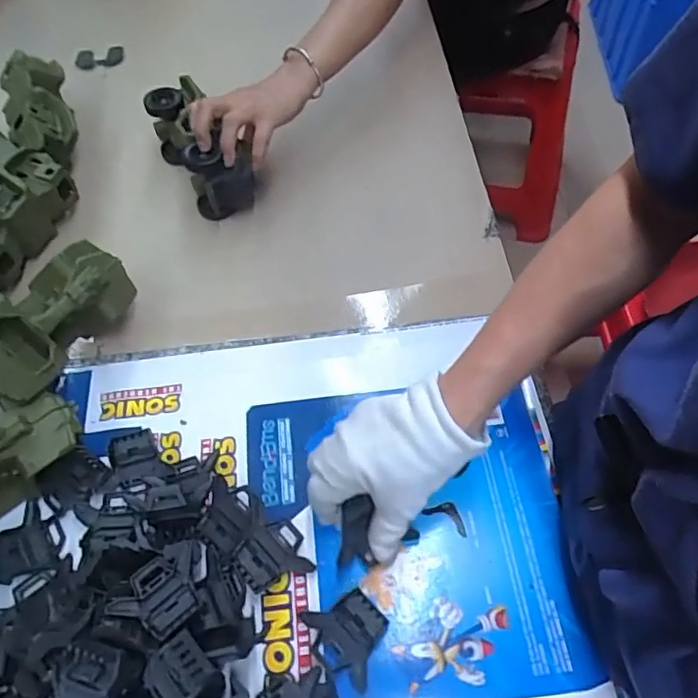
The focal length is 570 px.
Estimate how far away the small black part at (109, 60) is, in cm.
82.8
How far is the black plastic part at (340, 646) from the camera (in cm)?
42.9
